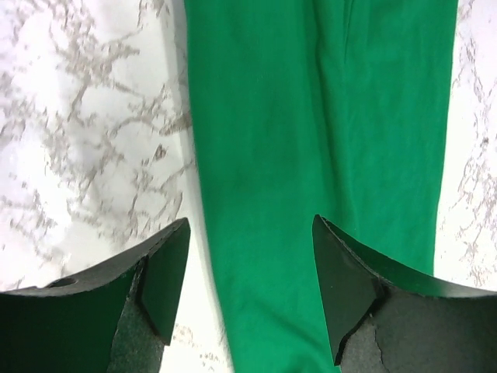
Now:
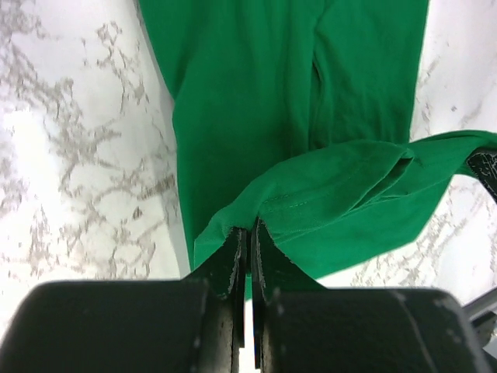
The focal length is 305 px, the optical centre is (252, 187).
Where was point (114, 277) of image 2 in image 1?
[135, 233]
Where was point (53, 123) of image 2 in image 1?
[61, 33]
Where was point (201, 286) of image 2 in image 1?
on the gripper
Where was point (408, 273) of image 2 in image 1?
[466, 247]
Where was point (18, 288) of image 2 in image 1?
[22, 243]
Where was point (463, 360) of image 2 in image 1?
on the gripper
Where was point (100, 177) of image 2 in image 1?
[116, 104]
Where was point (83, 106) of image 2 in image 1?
[95, 13]
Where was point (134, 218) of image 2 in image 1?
[157, 158]
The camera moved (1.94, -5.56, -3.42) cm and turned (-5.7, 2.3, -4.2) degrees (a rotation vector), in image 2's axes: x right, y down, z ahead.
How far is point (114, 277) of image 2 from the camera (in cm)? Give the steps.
Match in image 1: (135, 233)
Lens distortion: small
Corrected for the turn = (135, 233) rotated by (5.7, -2.3, 4.2) degrees = (120, 194)
Disparity in y = 194 − 277 = -83 px
Pixels from centre = 194 − 187 = 7 px
Depth = (focal length × move down − pixels from centre × move ahead) / disparity = (305 × (-5.56) − 7 × (-3.42)) / (-83) = (-1695.8 − (-23.94)) / (-83) = -1671.86 / (-83) = 20.1 cm
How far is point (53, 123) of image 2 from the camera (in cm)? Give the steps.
Match in image 1: (61, 33)
Lens distortion: small
Corrected for the turn = (61, 33) rotated by (5.7, -2.3, 4.2) degrees = (45, -28)
Disparity in y = -28 − 123 = -151 px
Pixels from centre = -28 − 187 = -215 px
Depth = (focal length × move down − pixels from centre × move ahead) / disparity = (305 × (-5.56) − (-215) × (-3.42)) / (-151) = (-1695.8 − 735.3) / (-151) = -2431.1 / (-151) = 16.1 cm
